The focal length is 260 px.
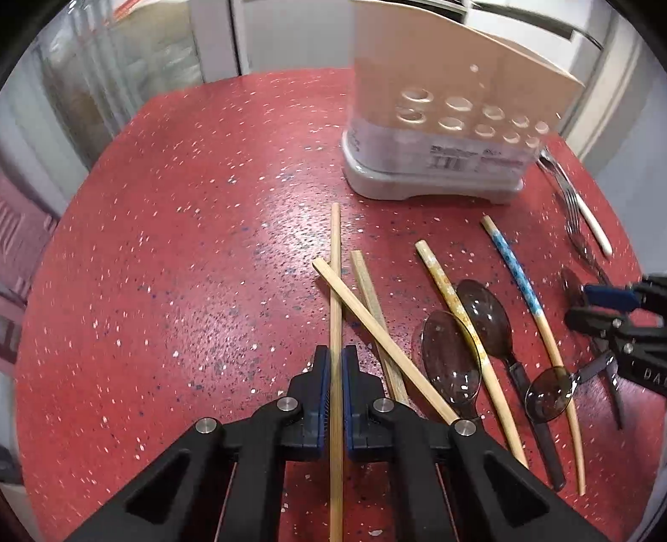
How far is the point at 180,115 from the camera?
279mm

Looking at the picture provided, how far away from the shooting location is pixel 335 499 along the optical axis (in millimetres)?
94

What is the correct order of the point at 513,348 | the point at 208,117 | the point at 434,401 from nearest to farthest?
the point at 434,401 < the point at 513,348 < the point at 208,117

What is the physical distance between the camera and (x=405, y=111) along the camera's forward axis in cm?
14.3

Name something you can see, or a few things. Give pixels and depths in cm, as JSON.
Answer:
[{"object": "plain bamboo chopstick", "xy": [335, 268], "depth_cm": 15.9}, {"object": "beige utensil holder", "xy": [445, 124], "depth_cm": 15.0}, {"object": "red table", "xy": [186, 251], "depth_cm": 16.8}]

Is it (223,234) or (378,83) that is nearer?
(378,83)

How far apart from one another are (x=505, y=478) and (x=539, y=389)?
4.73 inches

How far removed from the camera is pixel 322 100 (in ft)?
0.901

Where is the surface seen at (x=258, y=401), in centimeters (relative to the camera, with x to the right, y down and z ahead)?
(-4.1, 6.9, 12.4)

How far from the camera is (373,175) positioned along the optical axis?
0.577 ft

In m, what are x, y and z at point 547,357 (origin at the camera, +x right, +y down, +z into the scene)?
(0.152, 0.058, 0.132)

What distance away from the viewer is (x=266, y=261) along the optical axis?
0.539 ft

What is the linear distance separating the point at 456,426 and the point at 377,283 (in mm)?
104

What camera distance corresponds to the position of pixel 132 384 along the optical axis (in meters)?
0.122

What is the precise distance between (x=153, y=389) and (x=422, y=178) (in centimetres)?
23.7

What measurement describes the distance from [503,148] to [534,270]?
102mm

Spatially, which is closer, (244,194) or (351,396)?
(351,396)

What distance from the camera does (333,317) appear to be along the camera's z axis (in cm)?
14.2
